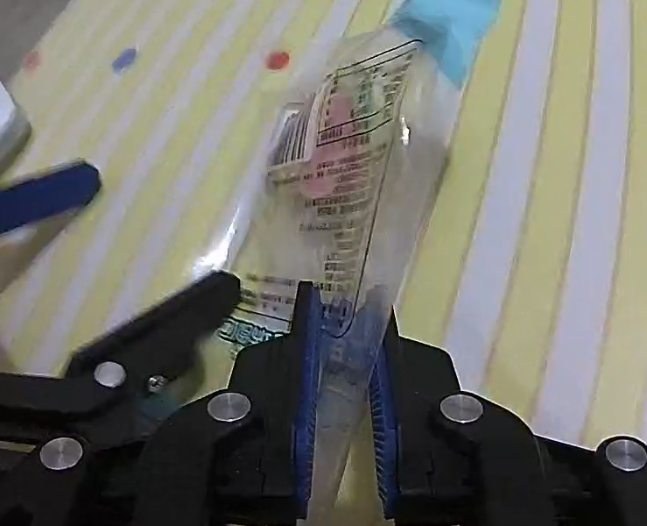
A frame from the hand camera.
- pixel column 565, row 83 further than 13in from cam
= Nope.
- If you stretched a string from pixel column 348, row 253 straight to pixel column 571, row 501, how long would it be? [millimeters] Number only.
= 72
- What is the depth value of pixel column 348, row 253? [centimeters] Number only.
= 12.1
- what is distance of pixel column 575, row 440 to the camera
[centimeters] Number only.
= 11.2
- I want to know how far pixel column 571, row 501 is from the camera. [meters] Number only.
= 0.069
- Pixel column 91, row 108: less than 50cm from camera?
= Yep.
